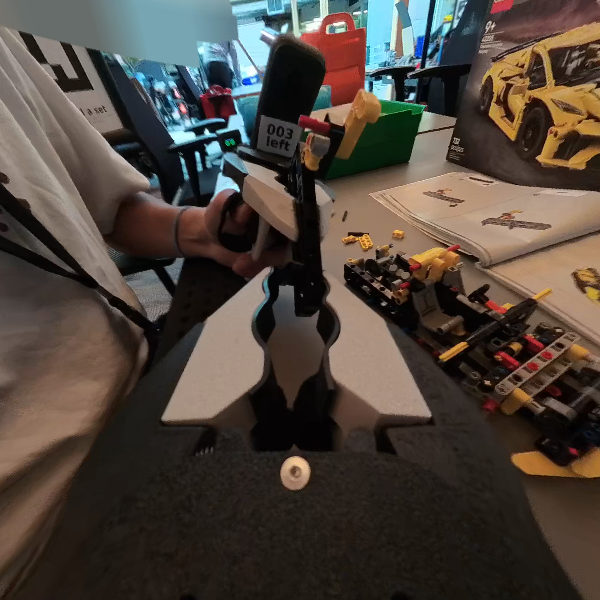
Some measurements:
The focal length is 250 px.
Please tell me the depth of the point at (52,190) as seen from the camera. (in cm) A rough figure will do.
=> 23 centimeters.
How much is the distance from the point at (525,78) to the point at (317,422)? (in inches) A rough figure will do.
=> 22 inches.
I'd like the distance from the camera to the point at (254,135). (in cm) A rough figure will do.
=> 24 centimeters.
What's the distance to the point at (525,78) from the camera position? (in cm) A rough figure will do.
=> 38 centimeters.
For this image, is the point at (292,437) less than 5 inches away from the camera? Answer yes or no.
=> No.
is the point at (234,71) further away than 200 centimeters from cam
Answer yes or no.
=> Yes.
